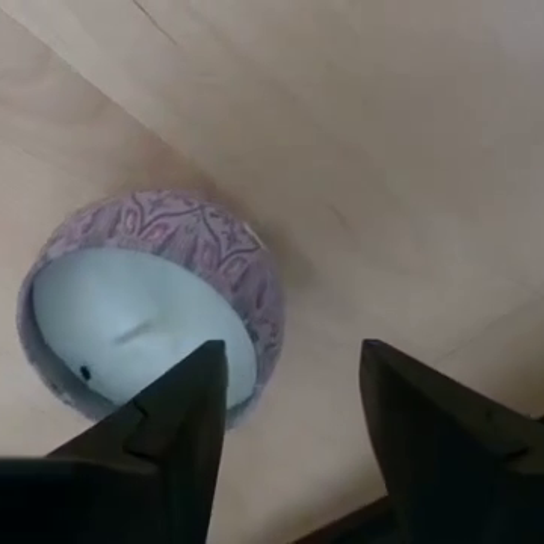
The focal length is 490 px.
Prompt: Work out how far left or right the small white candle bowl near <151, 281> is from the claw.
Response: Left 0.030 m

